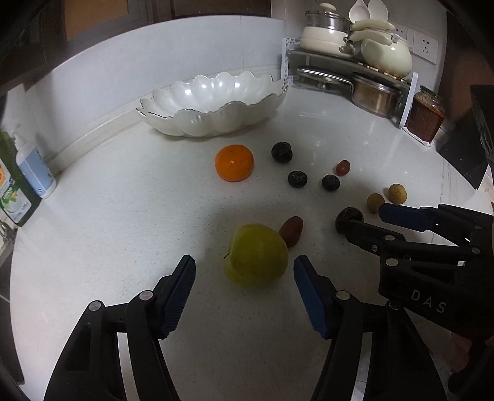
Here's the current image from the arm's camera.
Prompt: ok so the green apple @ x=256, y=255 and the empty white scalloped bowl @ x=212, y=118, which one is further away from the camera in this shot
Response: empty white scalloped bowl

Prompt: how wide would u say the green apple @ x=256, y=255 is
Answer in millimeters. Digits only.
Response: 42

Prompt: Next, the distance between the empty white scalloped bowl @ x=212, y=118 and the green apple @ x=256, y=255. Answer in millimeters. Digits only.
Response: 196

